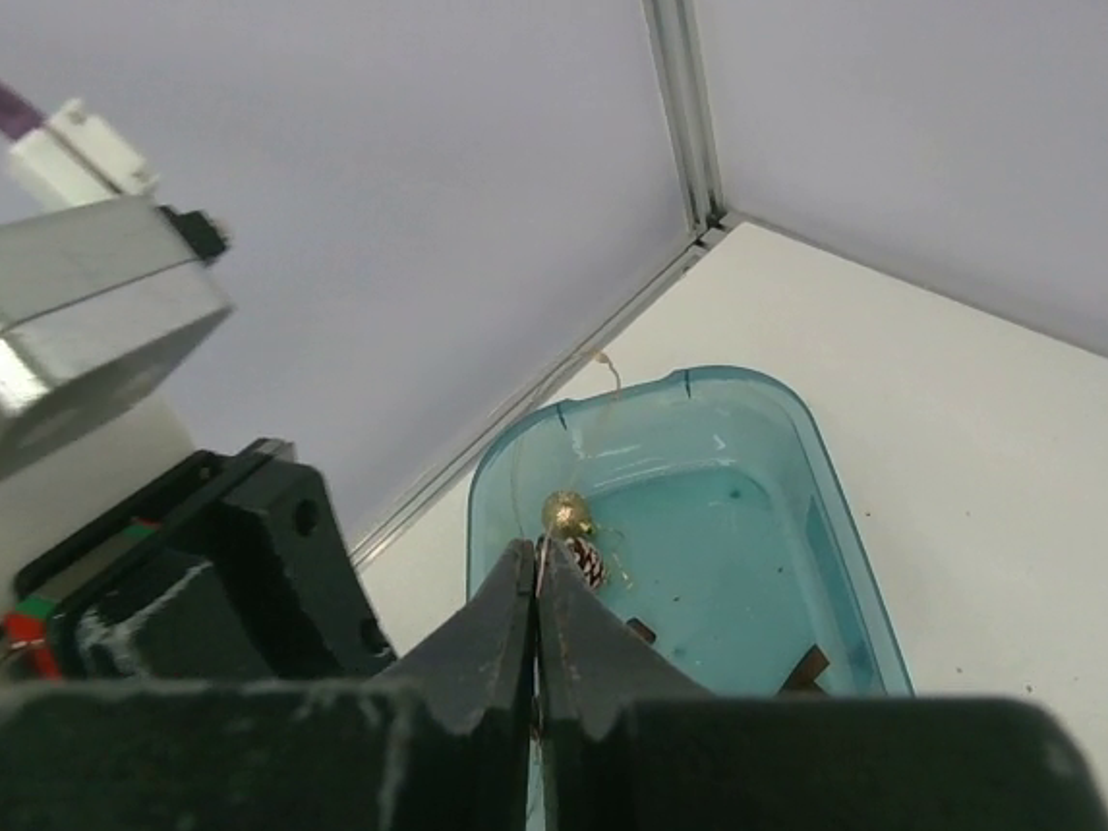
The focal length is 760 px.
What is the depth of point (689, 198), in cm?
79.1
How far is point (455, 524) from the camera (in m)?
0.657
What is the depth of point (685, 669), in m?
0.521
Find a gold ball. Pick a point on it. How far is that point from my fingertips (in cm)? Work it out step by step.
Where the fingertips would meet: pixel (536, 555), depth ≈ 14.9 cm
Gold ball: pixel (565, 513), depth ≈ 59.2 cm
Forward = object depth − fingertip depth = 59.2 − 14.9 = 44.3 cm
Right of the fingertips ≈ 1.8 cm
Down from the fingertips ≈ 1.9 cm
Straight-line distance = √(forward² + right² + down²) = √(44.3² + 1.8² + 1.9²) = 44.4 cm
